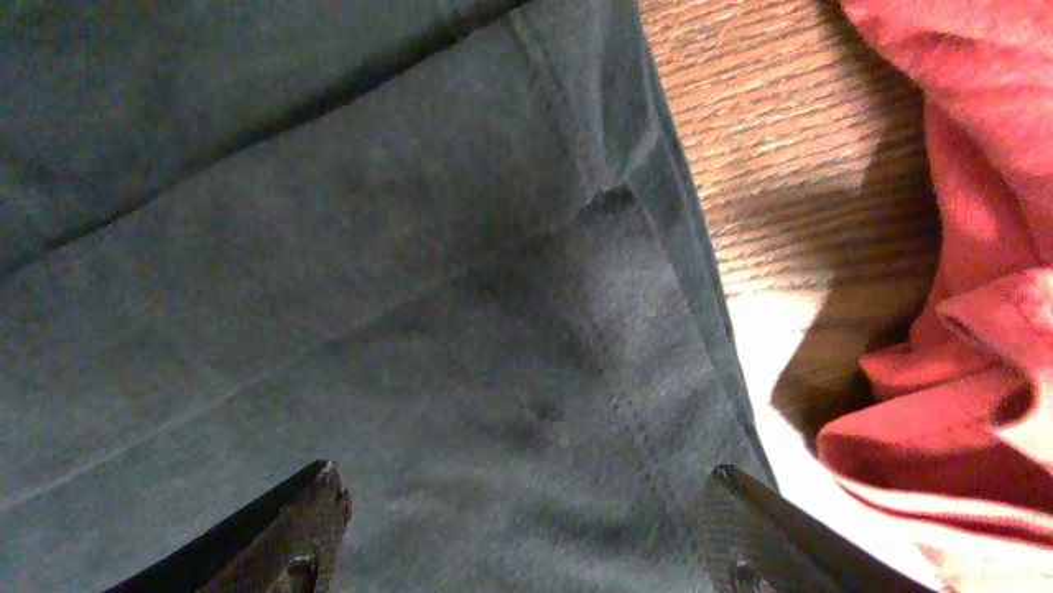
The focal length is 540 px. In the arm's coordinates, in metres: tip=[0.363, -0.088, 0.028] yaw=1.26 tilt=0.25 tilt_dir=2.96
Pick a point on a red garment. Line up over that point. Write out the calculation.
Red garment: at (941, 453)
Where the gripper would land: (527, 406)
Error right in the image ≈ 0.084 m
Error up in the image ≈ 0.002 m
Image right, in the arm's axes = (cos(yaw), sin(yaw)) = (cos(1.26), sin(1.26)) = (0.306, 0.952)
Image up, in the arm's axes = (-sin(yaw), cos(yaw)) = (-0.952, 0.306)
Move = error right × image right + error up × image up = 0.084 × (0.306, 0.952) + 0.002 × (-0.952, 0.306) = (0.024, 0.081) m
New position = tip + move = (0.363, -0.088) + (0.024, 0.081) = (0.387, -0.007) m
Length of the move = √(0.024² + 0.081²) = 0.084 m
Lined up before the move (within 0.02 m)? 0.084 ≥ 0.02, so no
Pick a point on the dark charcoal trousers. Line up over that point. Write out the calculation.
Dark charcoal trousers: at (356, 252)
Where the gripper would land: (527, 406)
Error right in the image ≈ -0.041 m
Error up in the image ≈ 0.038 m
Image right, in the arm's axes = (cos(yaw), sin(yaw)) = (cos(1.26), sin(1.26)) = (0.306, 0.952)
Image up, in the arm's axes = (-sin(yaw), cos(yaw)) = (-0.952, 0.306)
Move = error right × image right + error up × image up = -0.041 × (0.306, 0.952) + 0.038 × (-0.952, 0.306) = (-0.049, -0.027) m
New position = tip + move = (0.363, -0.088) + (-0.049, -0.027) = (0.314, -0.115) m
Length of the move = √((-0.049)² + (-0.027)²) = 0.056 m
Lined up before the move (within 0.02 m)? 0.056 ≥ 0.02, so no
